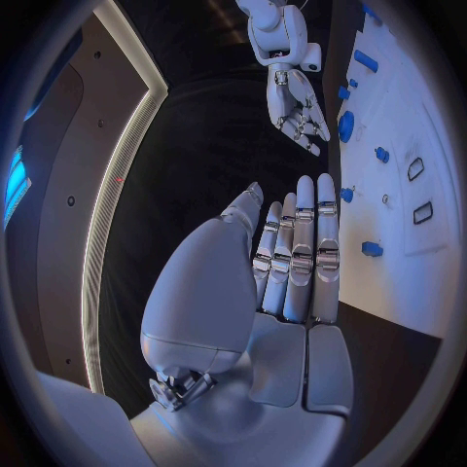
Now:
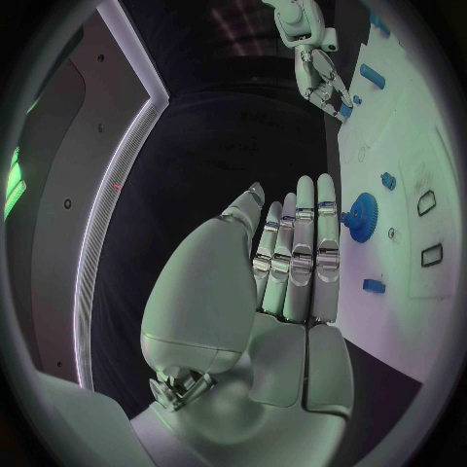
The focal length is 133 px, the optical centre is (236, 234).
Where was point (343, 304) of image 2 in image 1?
[345, 274]
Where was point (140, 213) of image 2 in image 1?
[144, 204]
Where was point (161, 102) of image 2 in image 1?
[160, 93]
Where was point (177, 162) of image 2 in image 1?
[179, 151]
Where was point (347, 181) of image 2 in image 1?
[346, 160]
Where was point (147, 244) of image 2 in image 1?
[152, 233]
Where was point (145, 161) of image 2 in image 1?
[146, 153]
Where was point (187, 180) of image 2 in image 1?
[189, 168]
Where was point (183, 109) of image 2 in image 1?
[182, 99]
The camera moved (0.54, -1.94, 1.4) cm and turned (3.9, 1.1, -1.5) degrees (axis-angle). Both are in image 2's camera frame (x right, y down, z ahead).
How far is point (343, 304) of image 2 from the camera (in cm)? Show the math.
Match in image 1: (345, 274)
Lens distortion: too large to triangulate
Depth: about 16.4 cm
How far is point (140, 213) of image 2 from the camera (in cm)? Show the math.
Match in image 1: (144, 204)
Lens distortion: too large to triangulate
Depth: about 86.7 cm
